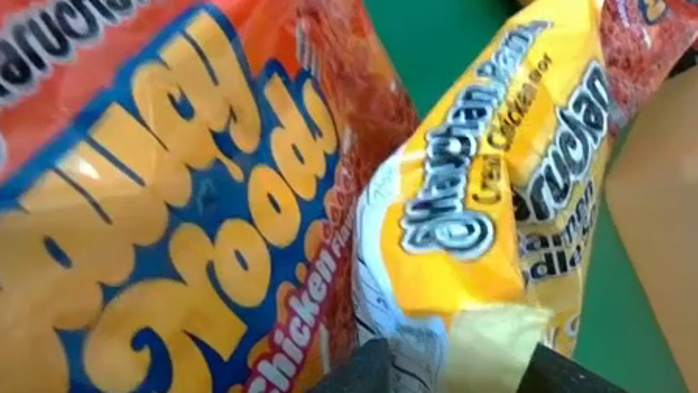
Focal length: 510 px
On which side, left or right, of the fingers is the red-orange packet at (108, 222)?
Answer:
Left
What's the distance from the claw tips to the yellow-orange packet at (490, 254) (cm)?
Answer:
2.7cm
